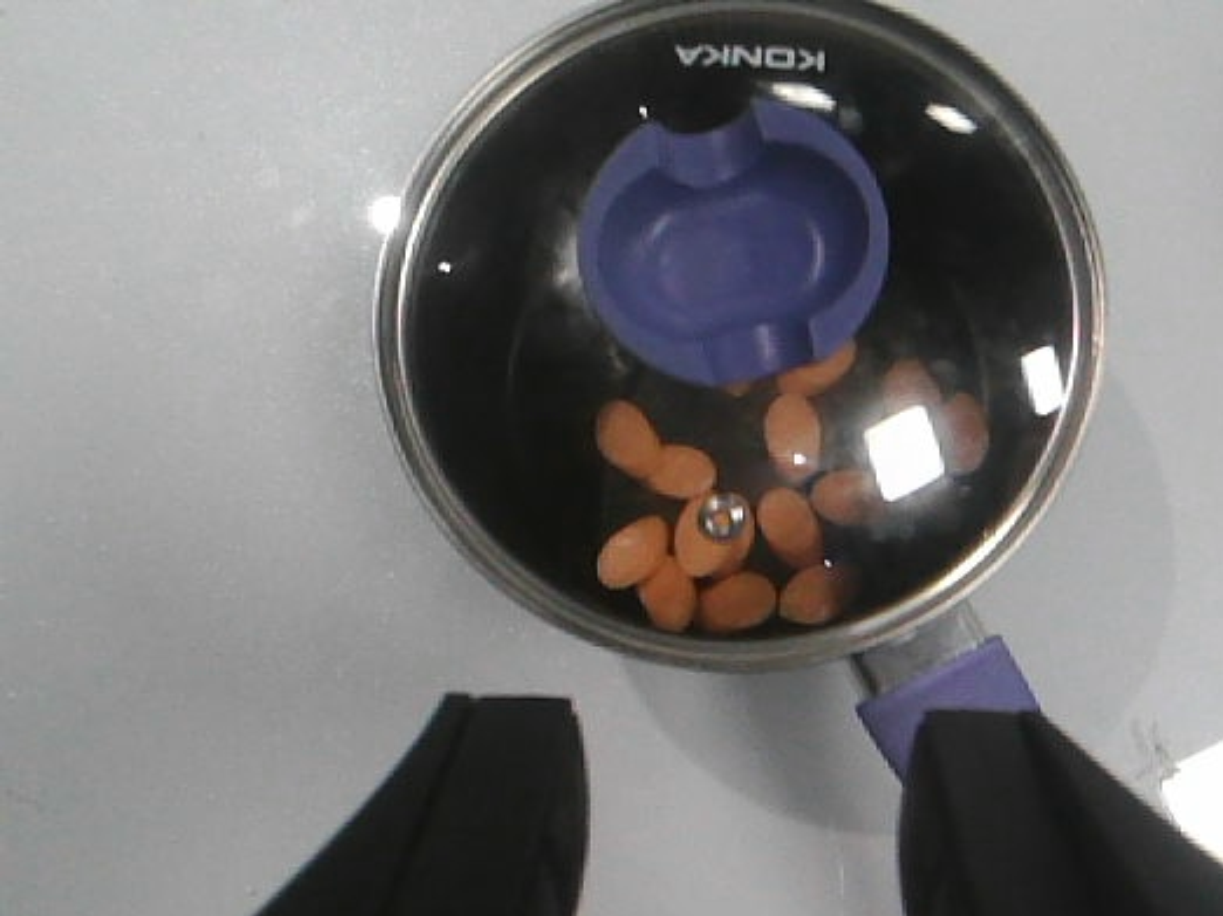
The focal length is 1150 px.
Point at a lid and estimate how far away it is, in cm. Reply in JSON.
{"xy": [741, 282], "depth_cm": 22.8}
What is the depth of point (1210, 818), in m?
0.34
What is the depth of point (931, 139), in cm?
28.3
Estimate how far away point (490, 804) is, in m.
0.10
